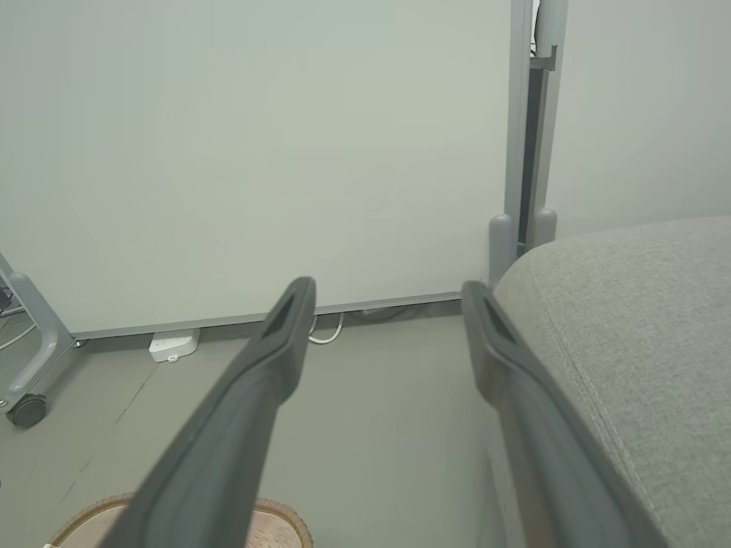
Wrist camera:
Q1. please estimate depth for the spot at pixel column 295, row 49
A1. 53.2cm

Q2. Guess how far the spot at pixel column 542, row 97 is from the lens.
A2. 54.8cm

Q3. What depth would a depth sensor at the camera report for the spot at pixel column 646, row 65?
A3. 50.9cm

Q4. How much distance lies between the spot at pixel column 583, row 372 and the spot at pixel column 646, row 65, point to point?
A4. 53.8cm

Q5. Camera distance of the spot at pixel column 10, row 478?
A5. 64.9cm

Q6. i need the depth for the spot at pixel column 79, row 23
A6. 52.5cm

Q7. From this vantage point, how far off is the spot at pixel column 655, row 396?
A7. 20.0cm

